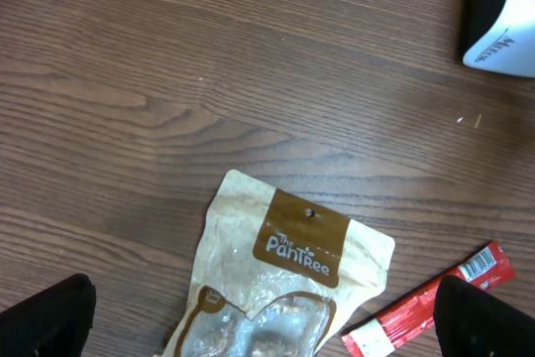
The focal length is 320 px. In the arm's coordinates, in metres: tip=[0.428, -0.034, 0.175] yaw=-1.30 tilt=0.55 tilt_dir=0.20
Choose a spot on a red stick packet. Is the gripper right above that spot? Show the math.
Red stick packet: pixel (399, 322)
Spot straight below the gripper: (250, 240)
Offset right in the picture ≈ 0.125 m
Offset up in the picture ≈ -0.068 m
Picture right, in the arm's axes = (cos(yaw), sin(yaw)) = (cos(-1.30), sin(-1.30)) = (0.267, -0.964)
Picture up, in the arm's axes = (-sin(yaw), cos(yaw)) = (0.964, 0.267)
Move = offset right · picture right + offset up · picture up = 0.125 · (0.267, -0.964) + (-0.068) · (0.964, 0.267) = (-0.032, -0.139) m
New position = tip + move = (0.428, -0.034) + (-0.032, -0.139) = (0.396, -0.173) m
Distance to move = √((-0.032)² + (-0.139)²) = 0.143 m
Lined up (within 0.02 m)? 0.143 ≥ 0.02, so no
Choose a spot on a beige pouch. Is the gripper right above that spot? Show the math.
Beige pouch: pixel (291, 263)
Spot straight below the gripper: (250, 240)
Offset right in the picture ≈ 0.032 m
Offset up in the picture ≈ -0.016 m
Picture right, in the arm's axes = (cos(yaw), sin(yaw)) = (cos(-1.30), sin(-1.30)) = (0.267, -0.964)
Picture up, in the arm's axes = (-sin(yaw), cos(yaw)) = (0.964, 0.267)
Move = offset right · picture right + offset up · picture up = 0.032 · (0.267, -0.964) + (-0.016) · (0.964, 0.267) = (-0.007, -0.035) m
New position = tip + move = (0.428, -0.034) + (-0.007, -0.035) = (0.421, -0.069) m
Distance to move = √((-0.007)² + (-0.035)²) = 0.036 m
Lined up (within 0.02 m)? 0.036 ≥ 0.02, so no
